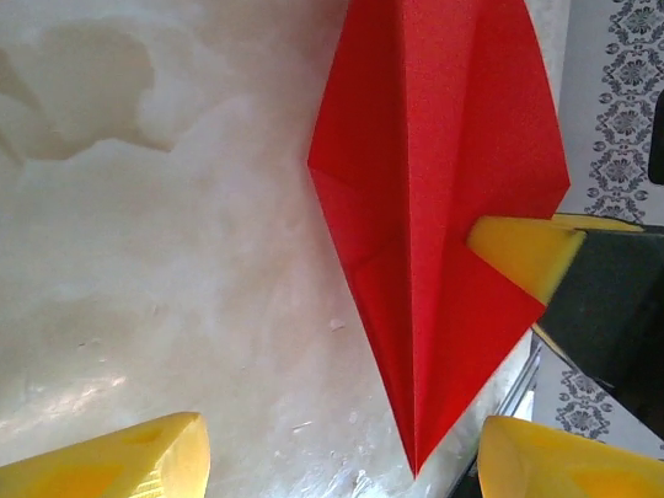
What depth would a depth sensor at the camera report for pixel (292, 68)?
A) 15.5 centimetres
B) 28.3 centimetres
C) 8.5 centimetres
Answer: A) 15.5 centimetres
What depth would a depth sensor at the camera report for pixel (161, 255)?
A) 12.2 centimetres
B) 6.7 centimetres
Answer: A) 12.2 centimetres
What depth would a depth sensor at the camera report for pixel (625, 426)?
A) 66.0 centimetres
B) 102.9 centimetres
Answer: A) 66.0 centimetres
